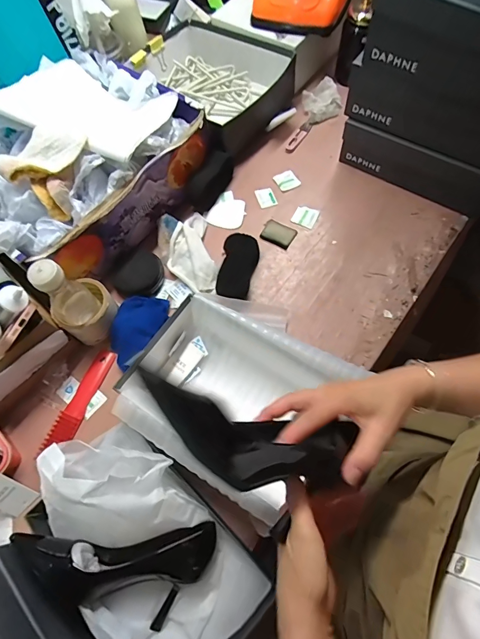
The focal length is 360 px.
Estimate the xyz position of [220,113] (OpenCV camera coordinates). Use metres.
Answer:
(-0.043, -0.464, 0.817)

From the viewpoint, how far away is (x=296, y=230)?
27.03 inches

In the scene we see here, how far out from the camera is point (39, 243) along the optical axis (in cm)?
53.2

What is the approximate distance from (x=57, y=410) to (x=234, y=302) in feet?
1.085

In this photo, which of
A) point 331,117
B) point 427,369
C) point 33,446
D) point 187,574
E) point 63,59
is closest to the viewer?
point 427,369

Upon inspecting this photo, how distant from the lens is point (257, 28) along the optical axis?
754 mm

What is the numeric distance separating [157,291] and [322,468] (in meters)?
0.436

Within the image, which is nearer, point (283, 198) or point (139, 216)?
point (139, 216)

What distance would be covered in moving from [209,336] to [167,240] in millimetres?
206

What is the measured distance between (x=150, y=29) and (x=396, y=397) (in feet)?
3.395

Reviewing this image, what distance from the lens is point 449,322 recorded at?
110.1 cm

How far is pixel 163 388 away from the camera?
0.942ft

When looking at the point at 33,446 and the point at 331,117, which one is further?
the point at 331,117

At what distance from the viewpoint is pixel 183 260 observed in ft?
2.157

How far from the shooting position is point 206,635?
440mm

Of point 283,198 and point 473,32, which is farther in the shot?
point 283,198

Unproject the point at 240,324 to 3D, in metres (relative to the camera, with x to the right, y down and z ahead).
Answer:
(0.000, 0.007, 0.521)

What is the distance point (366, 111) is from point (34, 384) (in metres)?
0.729

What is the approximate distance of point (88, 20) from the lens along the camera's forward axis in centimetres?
72.0

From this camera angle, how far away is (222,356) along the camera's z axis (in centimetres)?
59.5

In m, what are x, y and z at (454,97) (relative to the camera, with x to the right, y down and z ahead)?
(0.322, -0.333, 0.546)

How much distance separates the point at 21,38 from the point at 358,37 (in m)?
0.627

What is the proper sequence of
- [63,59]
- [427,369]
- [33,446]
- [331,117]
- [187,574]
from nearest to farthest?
[427,369]
[187,574]
[33,446]
[63,59]
[331,117]
